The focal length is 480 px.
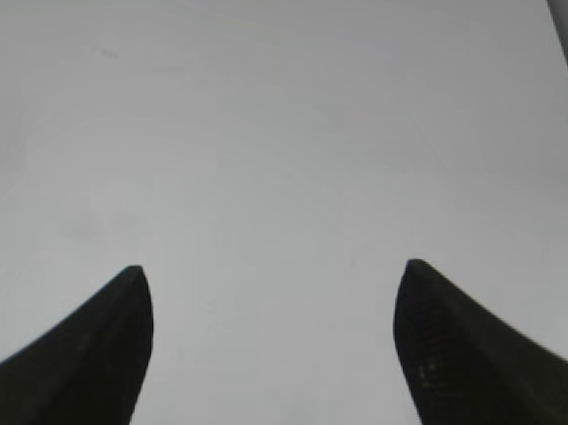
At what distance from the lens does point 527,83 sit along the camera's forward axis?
42.3 cm

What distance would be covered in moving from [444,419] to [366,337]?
217 mm

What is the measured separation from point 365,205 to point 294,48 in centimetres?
16.2

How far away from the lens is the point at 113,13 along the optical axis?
42.8 cm

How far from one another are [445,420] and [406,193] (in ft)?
0.913

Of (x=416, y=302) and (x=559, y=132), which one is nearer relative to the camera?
(x=416, y=302)

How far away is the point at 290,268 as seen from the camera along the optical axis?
0.329m

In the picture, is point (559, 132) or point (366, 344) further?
point (559, 132)

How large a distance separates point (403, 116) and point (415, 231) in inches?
4.13

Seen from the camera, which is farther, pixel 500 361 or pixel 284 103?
pixel 284 103

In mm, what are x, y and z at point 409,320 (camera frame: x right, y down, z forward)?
(29, 25, 113)

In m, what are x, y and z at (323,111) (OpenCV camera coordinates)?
(0.032, -0.083, 0.394)

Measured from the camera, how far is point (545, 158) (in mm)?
387

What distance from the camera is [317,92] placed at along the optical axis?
40.3cm

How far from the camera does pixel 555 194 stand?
37.2 centimetres

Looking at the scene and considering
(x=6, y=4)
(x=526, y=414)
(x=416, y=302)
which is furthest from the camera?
(x=6, y=4)

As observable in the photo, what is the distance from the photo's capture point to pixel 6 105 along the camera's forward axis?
37.4 cm

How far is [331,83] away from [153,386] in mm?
270

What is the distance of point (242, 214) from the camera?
345mm

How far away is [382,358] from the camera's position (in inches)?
12.01

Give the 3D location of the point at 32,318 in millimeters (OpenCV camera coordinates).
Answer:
(-154, 65, 301)

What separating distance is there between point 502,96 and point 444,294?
36.6cm

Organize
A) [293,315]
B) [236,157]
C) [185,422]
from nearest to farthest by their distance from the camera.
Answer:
[185,422]
[293,315]
[236,157]
